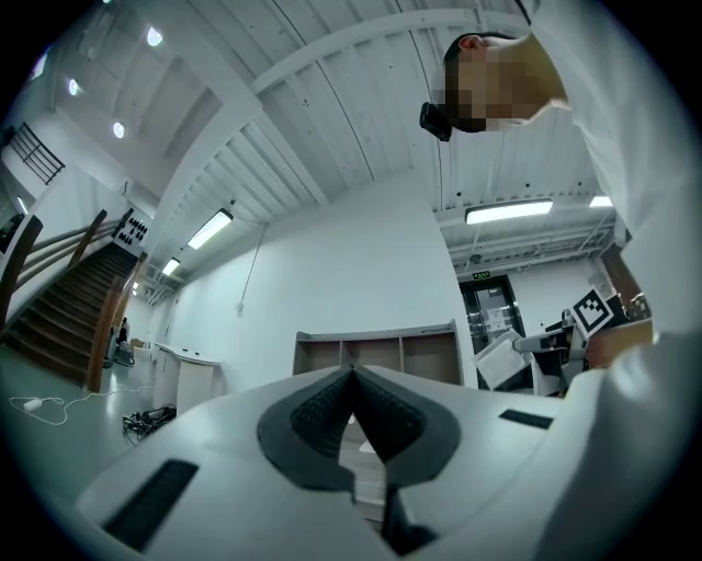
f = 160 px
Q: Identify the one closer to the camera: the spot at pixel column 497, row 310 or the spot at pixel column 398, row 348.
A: The spot at pixel column 398, row 348.
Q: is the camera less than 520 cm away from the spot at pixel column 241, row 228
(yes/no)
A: Yes.
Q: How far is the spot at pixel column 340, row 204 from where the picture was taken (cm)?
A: 163 cm.
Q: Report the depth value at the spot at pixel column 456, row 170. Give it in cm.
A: 140 cm.
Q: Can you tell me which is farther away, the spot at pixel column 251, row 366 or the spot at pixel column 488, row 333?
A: The spot at pixel column 488, row 333.
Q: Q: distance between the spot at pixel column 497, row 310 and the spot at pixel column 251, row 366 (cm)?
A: 409 cm.
